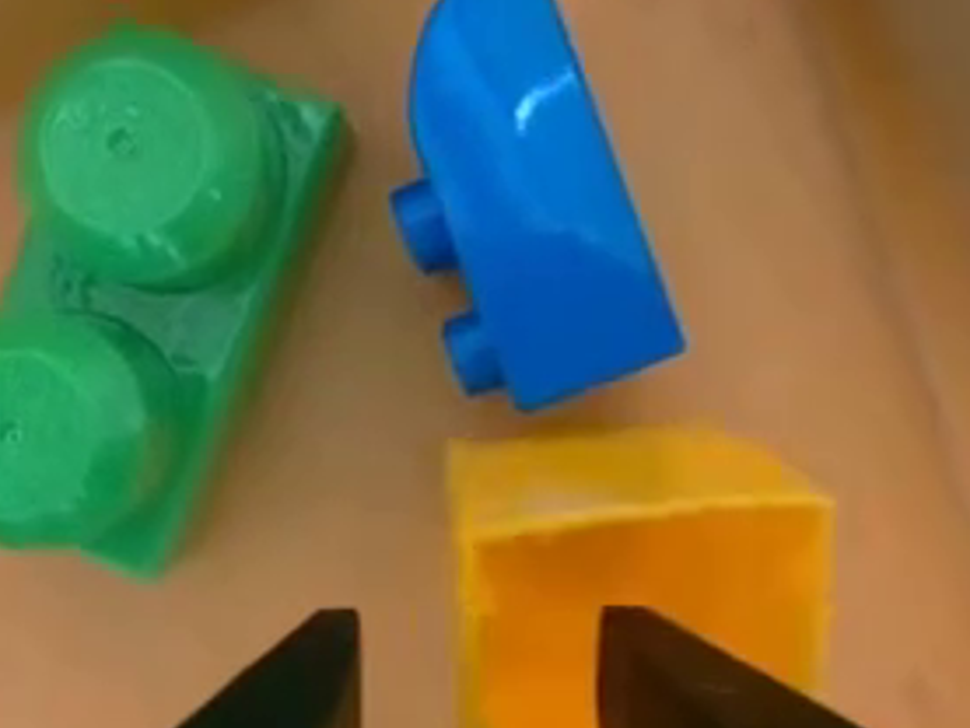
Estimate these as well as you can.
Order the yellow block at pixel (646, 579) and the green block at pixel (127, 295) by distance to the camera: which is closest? the yellow block
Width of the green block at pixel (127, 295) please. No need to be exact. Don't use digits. three centimetres
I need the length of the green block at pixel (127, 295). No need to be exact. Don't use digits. six centimetres
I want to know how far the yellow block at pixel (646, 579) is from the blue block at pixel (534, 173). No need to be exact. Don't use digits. four centimetres
